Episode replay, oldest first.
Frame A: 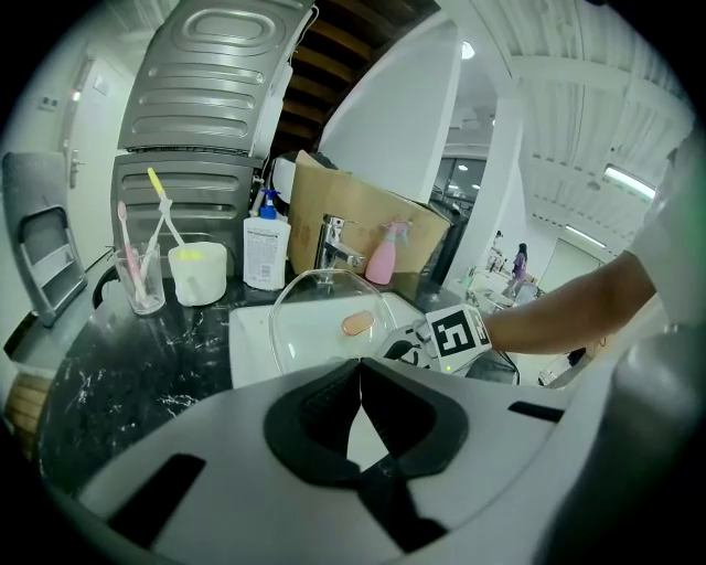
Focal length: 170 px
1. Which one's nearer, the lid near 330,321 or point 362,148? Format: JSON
{"answer": "lid near 330,321"}
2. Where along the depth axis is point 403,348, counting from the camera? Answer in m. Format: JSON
{"answer_m": 0.281}
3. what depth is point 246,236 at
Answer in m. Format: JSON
{"answer_m": 0.287}
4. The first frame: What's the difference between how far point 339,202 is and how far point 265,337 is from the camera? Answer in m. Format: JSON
{"answer_m": 0.162}
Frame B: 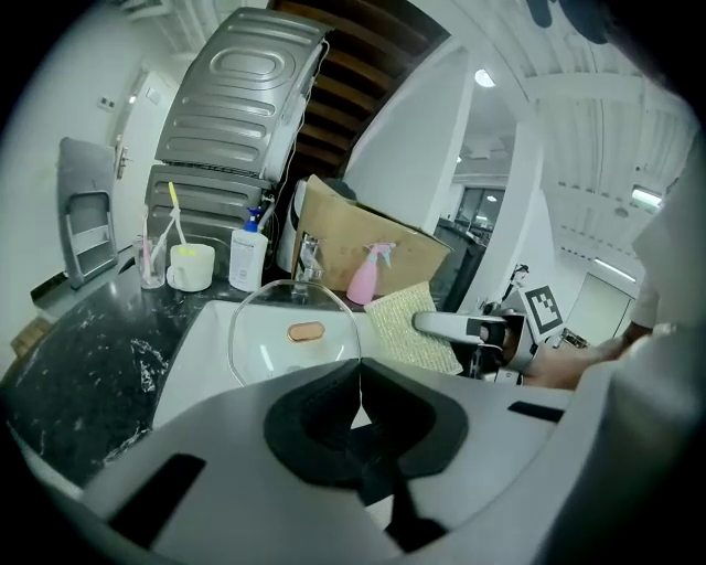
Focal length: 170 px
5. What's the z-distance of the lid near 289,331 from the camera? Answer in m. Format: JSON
{"answer_m": 0.296}
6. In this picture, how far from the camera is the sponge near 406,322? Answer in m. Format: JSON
{"answer_m": 0.200}
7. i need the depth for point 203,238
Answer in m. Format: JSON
{"answer_m": 0.533}
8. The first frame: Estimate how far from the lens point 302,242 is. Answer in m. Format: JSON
{"answer_m": 0.599}
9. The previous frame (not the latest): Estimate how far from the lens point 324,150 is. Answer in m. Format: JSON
{"answer_m": 1.769}
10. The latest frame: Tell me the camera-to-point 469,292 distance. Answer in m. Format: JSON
{"answer_m": 1.348}
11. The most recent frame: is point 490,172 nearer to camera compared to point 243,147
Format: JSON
{"answer": false}
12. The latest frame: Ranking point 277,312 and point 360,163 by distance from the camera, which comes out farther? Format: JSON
{"answer": "point 360,163"}
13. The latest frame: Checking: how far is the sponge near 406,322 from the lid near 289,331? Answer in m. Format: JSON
{"answer_m": 0.216}
